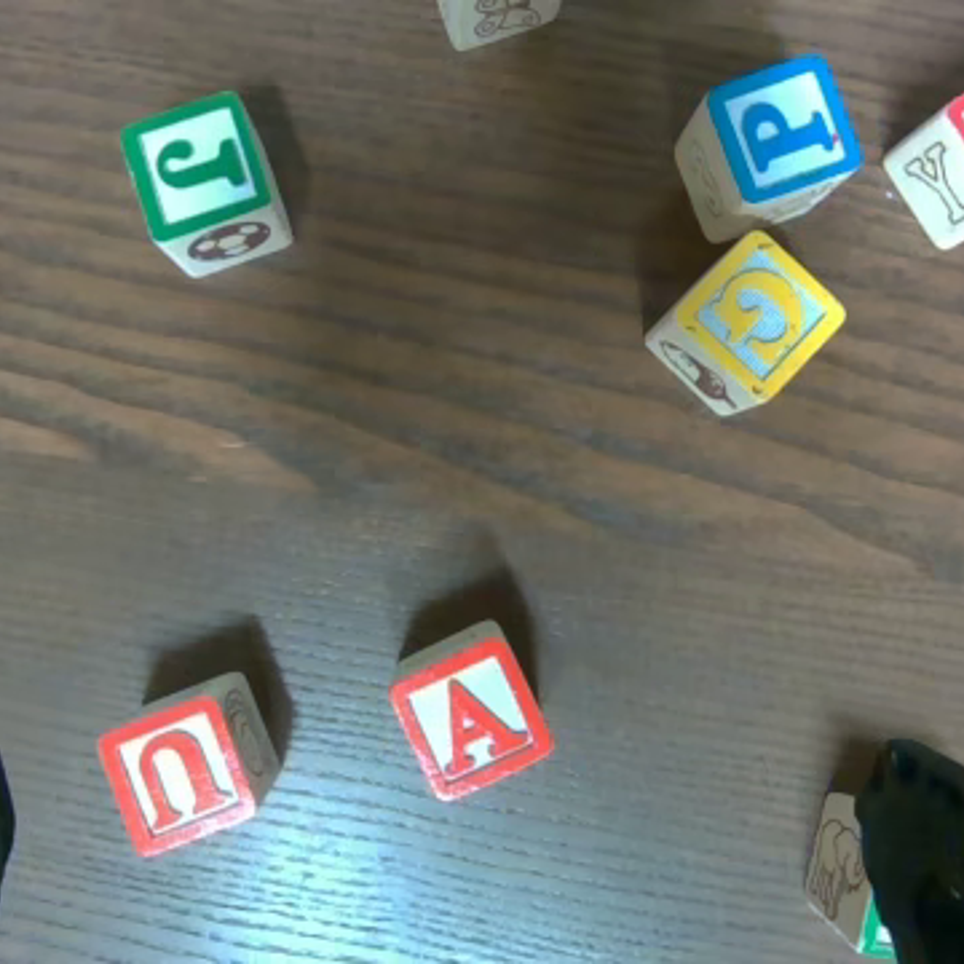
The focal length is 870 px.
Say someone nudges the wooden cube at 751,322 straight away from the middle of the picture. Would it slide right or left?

right

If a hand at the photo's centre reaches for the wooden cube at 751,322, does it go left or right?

right

